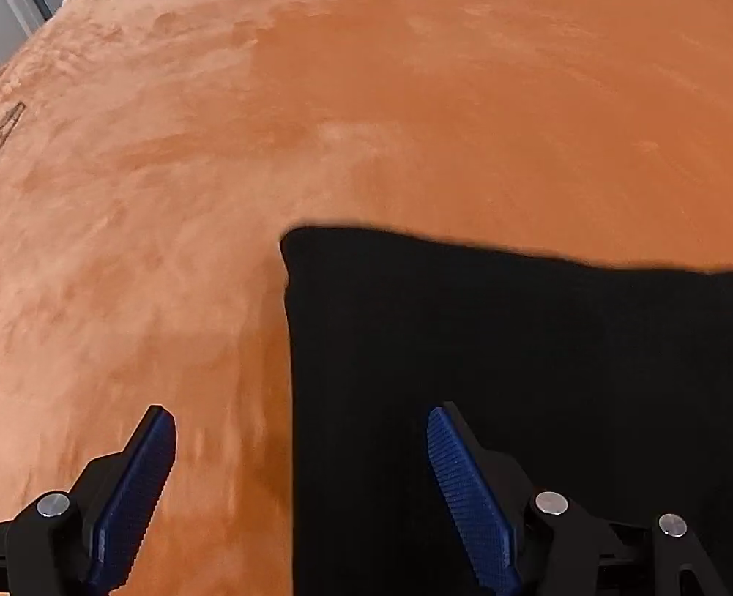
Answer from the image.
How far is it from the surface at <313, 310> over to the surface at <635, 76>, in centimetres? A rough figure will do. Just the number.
42

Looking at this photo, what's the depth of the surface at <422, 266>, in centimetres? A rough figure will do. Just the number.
20

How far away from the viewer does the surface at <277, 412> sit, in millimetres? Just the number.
220

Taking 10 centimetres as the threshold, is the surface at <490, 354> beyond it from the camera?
Yes

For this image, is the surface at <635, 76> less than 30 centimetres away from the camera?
No

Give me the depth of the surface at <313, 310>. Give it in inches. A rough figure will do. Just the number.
7

